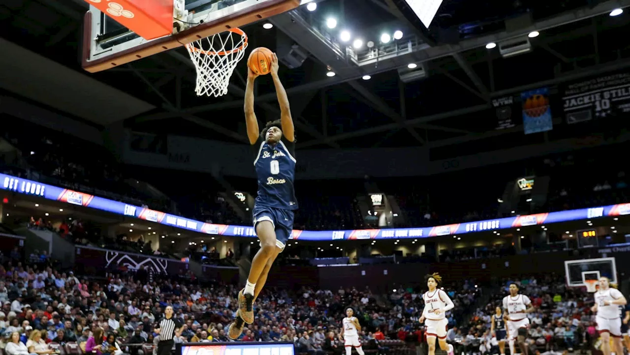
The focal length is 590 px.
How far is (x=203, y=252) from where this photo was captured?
3562cm

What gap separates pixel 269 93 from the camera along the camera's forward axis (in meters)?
30.4

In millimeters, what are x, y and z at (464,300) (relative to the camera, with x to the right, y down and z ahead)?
(8224, 6734, 32594)

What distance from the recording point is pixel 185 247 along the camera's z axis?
129ft

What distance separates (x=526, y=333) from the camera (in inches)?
537

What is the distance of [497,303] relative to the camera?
29.7 meters

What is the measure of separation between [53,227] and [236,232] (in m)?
11.9

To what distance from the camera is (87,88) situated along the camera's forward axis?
28.4 meters

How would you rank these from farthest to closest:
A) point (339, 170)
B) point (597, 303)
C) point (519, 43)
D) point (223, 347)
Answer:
1. point (339, 170)
2. point (519, 43)
3. point (597, 303)
4. point (223, 347)

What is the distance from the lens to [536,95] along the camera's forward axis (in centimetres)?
2814

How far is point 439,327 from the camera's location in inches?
485

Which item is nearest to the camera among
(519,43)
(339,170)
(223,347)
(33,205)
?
(223,347)

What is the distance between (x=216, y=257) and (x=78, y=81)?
45.5ft

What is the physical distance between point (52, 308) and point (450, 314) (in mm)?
19798

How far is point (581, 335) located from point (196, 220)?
2172 centimetres

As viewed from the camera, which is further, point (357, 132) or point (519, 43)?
point (357, 132)

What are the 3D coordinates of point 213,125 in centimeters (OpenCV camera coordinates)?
(-607, -307, 3538)

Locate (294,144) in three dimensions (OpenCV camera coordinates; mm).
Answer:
(-225, -357, 6359)

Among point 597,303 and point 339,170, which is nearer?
point 597,303

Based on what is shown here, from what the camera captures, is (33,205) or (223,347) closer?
(223,347)

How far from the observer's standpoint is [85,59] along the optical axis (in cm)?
812

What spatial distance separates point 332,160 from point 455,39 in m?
20.6

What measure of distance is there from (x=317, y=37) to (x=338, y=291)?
1981cm
